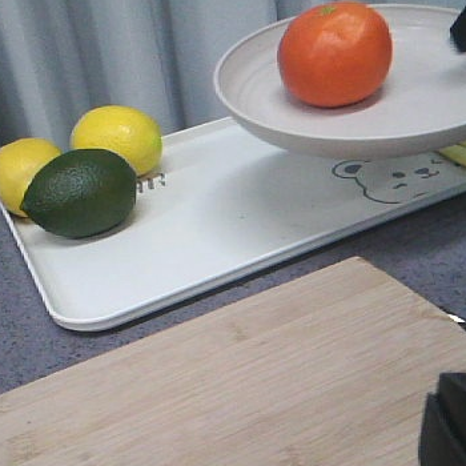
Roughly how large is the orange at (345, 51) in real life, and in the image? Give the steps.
True span ≈ 7.0 cm
Edges: (278, 68), (391, 40)
Span in pixels = √((391 − 278)² + (68 − 40)²) = 116 px
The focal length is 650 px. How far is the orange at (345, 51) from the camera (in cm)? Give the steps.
Distance from the camera = focal length × true span ÷ span in pixels = 650 × 7.0 ÷ 116 = 39.2 cm
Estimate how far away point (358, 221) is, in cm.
43.9
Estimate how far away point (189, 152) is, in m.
0.622
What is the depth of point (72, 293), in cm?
43.6
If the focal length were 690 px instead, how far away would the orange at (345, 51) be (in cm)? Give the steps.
Distance from the camera = focal length × true span ÷ span in pixels = 690 × 7.0 ÷ 116 = 41.6 cm
